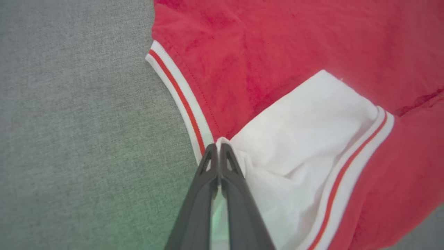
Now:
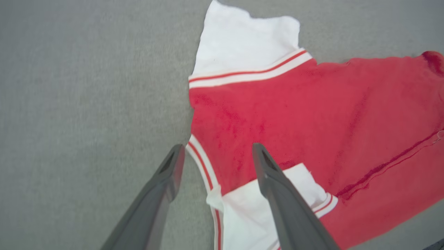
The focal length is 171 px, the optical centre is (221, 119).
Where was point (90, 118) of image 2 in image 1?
[34, 144]
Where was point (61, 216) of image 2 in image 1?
out of view
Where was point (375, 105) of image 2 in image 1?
out of view
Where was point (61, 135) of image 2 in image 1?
out of view
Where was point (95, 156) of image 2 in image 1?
[44, 209]
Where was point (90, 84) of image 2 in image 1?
[36, 91]
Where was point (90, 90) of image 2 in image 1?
[37, 100]
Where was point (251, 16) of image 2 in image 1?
out of view
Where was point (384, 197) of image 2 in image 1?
out of view
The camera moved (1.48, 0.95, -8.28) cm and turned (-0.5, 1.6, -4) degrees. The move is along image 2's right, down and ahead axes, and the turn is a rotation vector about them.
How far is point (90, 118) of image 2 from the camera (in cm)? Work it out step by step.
In image 1: (34, 144)
Lens distortion: too large to triangulate
Depth ~ 19.4 cm
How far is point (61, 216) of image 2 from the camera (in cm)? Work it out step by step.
In image 1: out of view, so can't triangulate
Depth ~ 16.9 cm
